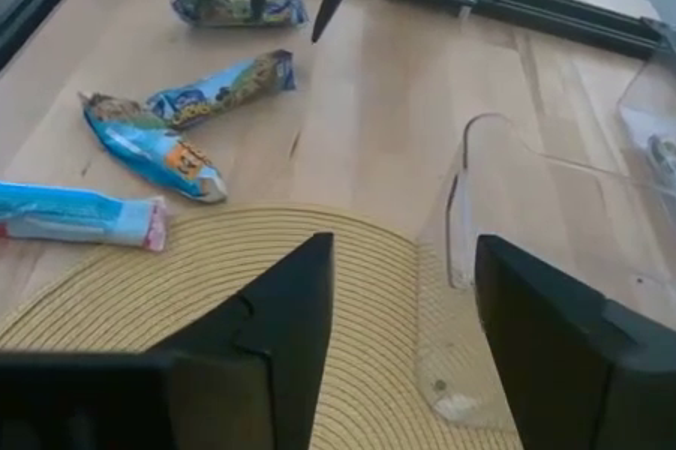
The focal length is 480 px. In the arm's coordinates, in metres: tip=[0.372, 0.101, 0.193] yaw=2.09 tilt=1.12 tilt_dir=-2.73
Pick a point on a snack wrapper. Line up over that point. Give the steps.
Snack wrapper: at (149, 146)
Where the gripper would land: below the image
Gap right in the image: about -0.121 m
Gap up in the image: about 0.183 m
Image right, in the arm's axes = (cos(yaw), sin(yaw)) = (cos(2.09), sin(2.09)) = (-0.496, 0.868)
Image up, in the arm's axes = (-sin(yaw), cos(yaw)) = (-0.868, -0.496)
Move = gap right * image right + gap up * image up = -0.121 * (-0.496, 0.868) + 0.183 * (-0.868, -0.496) = (-0.099, -0.196) m
Goal = tip + move = (0.372, 0.101) + (-0.099, -0.196) = (0.273, -0.095) m
Distance to move = sqrt((-0.099)^2 + (-0.196)^2) = 0.220 m
Lined up to begin with (within 0.02 m)? 0.220 >= 0.02, so no
